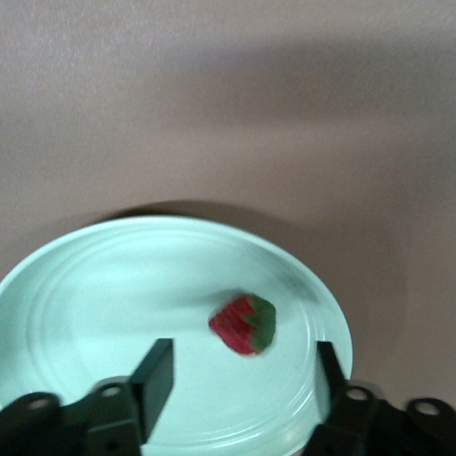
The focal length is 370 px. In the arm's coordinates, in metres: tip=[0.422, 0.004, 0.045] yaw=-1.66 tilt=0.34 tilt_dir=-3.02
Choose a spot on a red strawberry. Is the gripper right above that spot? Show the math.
Red strawberry: at (243, 323)
Where the gripper would land: (242, 331)
Offset right in the picture ≈ 0.001 m
Offset up in the picture ≈ 0.003 m
Picture right, in the arm's axes = (cos(yaw), sin(yaw)) = (cos(-1.66), sin(-1.66)) = (-0.089, -0.996)
Picture up, in the arm's axes = (-sin(yaw), cos(yaw)) = (0.996, -0.089)
Move = offset right × picture right + offset up × picture up = 0.001 × (-0.089, -0.996) + 0.003 × (0.996, -0.089) = (0.003, -0.001) m
New position = tip + move = (0.422, 0.004) + (0.003, -0.001) = (0.425, 0.003) m
Length of the move = √(0.003² + (-0.001)²) = 0.003 m
Lined up (within 0.02 m)? 0.003 < 0.02, so yes
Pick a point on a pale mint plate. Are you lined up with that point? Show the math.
Pale mint plate: at (72, 318)
Where the gripper would land: (242, 331)
Offset right in the picture ≈ -0.096 m
Offset up in the picture ≈ -0.003 m
Picture right, in the arm's axes = (cos(yaw), sin(yaw)) = (cos(-1.66), sin(-1.66)) = (-0.089, -0.996)
Picture up, in the arm's axes = (-sin(yaw), cos(yaw)) = (0.996, -0.089)
Move = offset right × picture right + offset up × picture up = -0.096 × (-0.089, -0.996) + (-0.003) × (0.996, -0.089) = (0.006, 0.096) m
New position = tip + move = (0.422, 0.004) + (0.006, 0.096) = (0.428, 0.100) m
Length of the move = √(0.006² + 0.096²) = 0.096 m
Lined up (within 0.02 m)? 0.096 ≥ 0.02, so no
